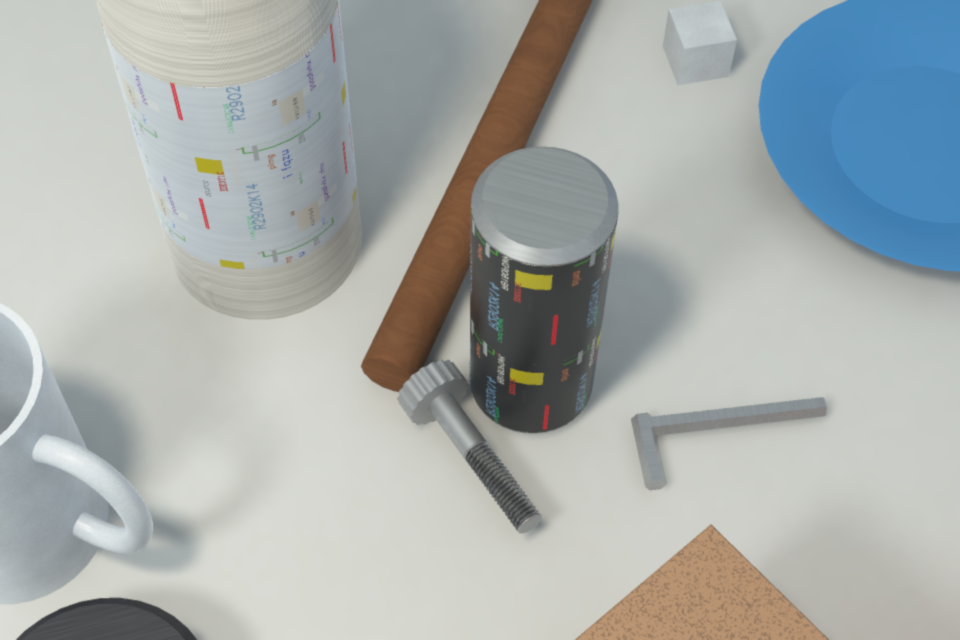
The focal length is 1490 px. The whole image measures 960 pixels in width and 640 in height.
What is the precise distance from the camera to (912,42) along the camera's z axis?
743 millimetres

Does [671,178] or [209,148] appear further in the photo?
[671,178]

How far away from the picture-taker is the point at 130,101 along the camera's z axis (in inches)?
22.24

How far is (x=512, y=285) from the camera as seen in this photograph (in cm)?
53.8

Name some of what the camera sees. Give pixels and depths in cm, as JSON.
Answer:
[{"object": "mug", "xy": [44, 495], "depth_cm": 54.2}, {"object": "hex key", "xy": [709, 421], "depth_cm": 62.9}]

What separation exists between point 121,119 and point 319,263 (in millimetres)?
150

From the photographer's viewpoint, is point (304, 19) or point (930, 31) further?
point (930, 31)

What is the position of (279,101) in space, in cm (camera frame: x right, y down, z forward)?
(-7.4, -8.0, 54.9)

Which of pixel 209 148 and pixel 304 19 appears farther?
pixel 209 148

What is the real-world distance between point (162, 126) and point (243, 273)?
0.092 metres

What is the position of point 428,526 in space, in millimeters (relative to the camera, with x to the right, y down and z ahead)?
(-21, 84, 610)

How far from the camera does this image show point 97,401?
64.0 cm

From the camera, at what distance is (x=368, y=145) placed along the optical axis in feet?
2.351

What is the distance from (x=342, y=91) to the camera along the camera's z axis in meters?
0.588

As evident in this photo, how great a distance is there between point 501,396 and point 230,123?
156mm

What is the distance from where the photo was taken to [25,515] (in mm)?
540

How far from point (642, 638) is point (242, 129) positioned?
0.234 meters

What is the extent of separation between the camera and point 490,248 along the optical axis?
0.529m
